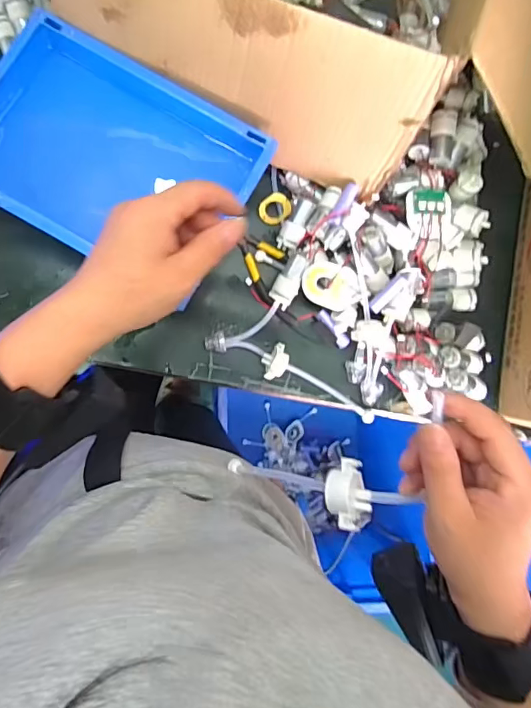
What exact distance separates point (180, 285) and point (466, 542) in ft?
0.673

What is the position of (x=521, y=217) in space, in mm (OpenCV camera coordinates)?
(324, -182, 632)

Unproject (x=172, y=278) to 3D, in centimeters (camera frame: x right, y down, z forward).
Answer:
(-5.1, -4.3, 25.2)

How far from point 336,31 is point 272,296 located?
0.283 meters

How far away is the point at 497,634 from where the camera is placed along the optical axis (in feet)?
0.997

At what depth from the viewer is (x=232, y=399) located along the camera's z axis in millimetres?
1363

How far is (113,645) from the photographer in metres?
0.192

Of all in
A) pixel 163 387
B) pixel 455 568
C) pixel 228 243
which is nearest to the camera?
pixel 228 243

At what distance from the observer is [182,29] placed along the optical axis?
0.429 meters

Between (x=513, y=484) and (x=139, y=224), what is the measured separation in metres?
0.239

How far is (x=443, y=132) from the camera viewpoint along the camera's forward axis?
54.9cm

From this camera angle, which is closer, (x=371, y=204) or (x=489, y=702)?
(x=489, y=702)

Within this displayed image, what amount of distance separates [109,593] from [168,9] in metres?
0.481

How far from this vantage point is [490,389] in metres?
0.611

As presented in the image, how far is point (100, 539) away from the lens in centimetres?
29.7

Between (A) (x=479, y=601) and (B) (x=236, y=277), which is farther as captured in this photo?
(B) (x=236, y=277)

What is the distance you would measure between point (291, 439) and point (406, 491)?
1072 mm

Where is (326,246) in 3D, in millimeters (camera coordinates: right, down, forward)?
(70, -131, 560)

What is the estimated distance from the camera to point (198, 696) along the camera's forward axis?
18.7cm

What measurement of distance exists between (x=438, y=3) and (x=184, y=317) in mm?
471

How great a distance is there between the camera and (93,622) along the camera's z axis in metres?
0.198

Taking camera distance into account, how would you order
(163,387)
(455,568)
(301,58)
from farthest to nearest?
(163,387), (301,58), (455,568)
